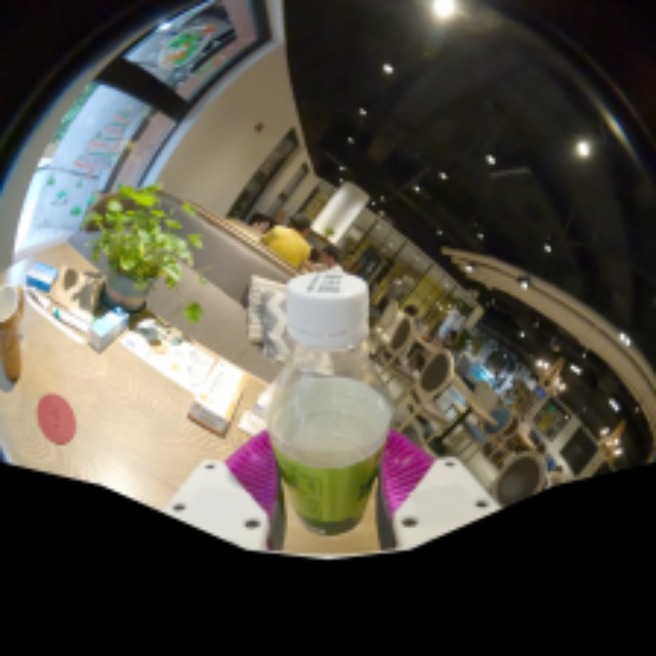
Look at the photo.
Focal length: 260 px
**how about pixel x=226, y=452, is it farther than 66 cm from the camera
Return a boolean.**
false

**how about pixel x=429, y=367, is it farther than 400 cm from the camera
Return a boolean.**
false

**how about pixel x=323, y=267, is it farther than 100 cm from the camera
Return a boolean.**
true

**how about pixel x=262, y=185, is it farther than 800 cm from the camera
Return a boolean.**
false

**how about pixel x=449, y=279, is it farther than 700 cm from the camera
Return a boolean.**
false

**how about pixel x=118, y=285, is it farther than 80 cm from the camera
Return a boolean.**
false

